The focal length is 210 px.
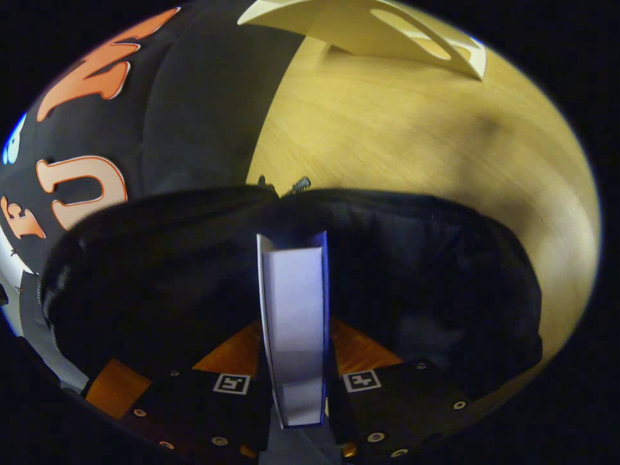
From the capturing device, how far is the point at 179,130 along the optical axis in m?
0.372

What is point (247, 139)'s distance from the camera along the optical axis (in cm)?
52.2

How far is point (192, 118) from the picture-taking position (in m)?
0.367

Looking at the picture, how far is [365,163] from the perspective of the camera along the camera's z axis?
250 millimetres

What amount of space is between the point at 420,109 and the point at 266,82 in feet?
1.378

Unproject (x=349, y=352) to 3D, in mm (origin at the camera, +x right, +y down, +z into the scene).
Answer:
(22, 69, 88)

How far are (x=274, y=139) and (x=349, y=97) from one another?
25.5cm

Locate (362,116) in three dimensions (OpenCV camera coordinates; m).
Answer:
(0.076, -0.178, 0.235)

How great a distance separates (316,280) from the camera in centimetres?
9.4

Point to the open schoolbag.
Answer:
[424, 270]

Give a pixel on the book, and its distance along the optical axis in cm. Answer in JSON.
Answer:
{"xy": [293, 323], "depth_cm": 9.1}

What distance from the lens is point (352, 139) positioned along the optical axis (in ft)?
0.847

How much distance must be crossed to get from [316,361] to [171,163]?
0.583 m

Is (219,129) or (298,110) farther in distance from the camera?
(219,129)

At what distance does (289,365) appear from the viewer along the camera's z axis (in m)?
0.087

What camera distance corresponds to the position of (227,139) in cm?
48.2

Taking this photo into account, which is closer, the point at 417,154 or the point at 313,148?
the point at 417,154

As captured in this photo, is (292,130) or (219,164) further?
(219,164)

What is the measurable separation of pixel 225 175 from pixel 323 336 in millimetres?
625
